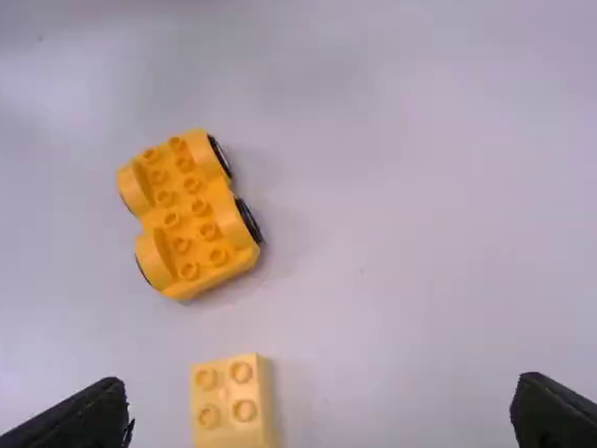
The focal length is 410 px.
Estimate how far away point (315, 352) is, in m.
0.193
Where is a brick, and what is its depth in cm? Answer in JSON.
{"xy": [234, 413], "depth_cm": 16.8}
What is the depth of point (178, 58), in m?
0.289
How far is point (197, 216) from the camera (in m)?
0.207
